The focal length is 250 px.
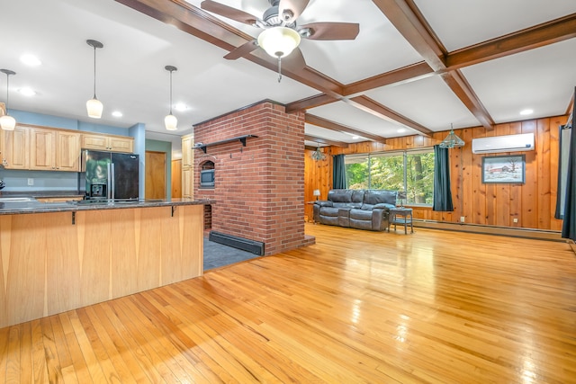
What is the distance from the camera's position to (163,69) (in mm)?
2934

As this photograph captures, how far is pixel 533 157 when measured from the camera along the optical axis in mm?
5289

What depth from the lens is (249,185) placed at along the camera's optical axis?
418cm

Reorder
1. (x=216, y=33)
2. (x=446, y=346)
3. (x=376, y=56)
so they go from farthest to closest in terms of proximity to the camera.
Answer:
(x=376, y=56), (x=216, y=33), (x=446, y=346)

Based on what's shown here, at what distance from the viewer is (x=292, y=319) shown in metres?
2.05

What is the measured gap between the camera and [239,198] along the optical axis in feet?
14.3

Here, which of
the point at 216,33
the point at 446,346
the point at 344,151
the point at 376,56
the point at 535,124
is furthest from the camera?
the point at 344,151

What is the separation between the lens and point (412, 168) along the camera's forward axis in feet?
23.3

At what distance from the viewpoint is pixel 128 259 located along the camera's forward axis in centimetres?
253

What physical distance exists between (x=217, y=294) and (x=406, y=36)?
113 inches

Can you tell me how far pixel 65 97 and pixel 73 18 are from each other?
2459mm

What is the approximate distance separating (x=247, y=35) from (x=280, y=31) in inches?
33.6

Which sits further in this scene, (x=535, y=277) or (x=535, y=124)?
(x=535, y=124)

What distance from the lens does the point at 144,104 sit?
4.21 meters

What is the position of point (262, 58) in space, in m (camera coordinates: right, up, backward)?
(-0.25, 1.30, -2.46)

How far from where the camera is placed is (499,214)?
566 centimetres

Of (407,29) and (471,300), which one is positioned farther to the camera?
(471,300)

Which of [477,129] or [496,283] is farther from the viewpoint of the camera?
[477,129]

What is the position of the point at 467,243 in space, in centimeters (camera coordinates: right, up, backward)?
(342, -98, -485)

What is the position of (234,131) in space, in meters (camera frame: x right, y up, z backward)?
(-0.96, 1.08, -4.57)

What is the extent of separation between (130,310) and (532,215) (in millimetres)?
7165

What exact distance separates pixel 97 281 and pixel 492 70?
4828 millimetres

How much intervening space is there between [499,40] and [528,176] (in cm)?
447
